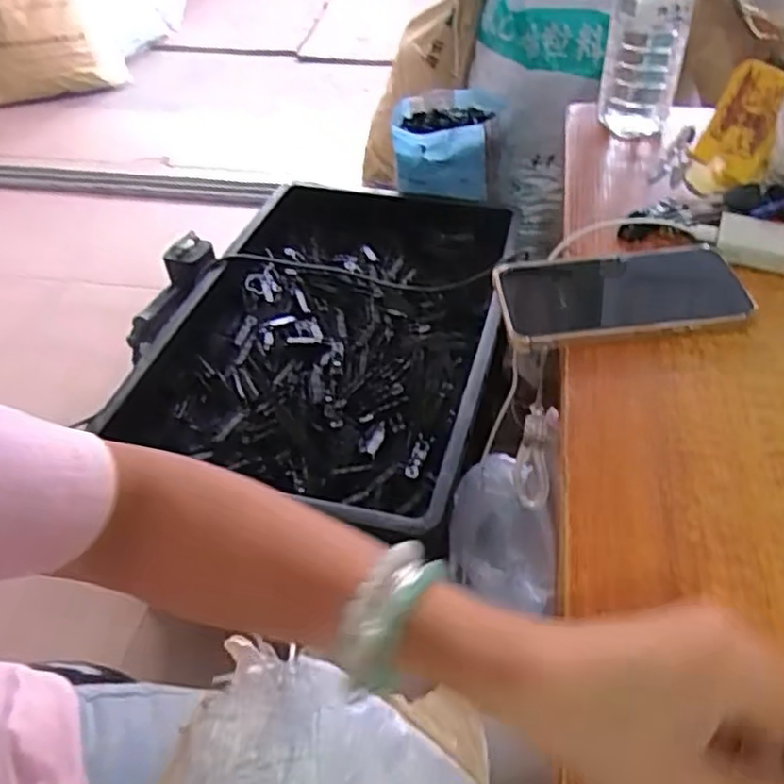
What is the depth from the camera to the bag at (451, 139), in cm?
117.6
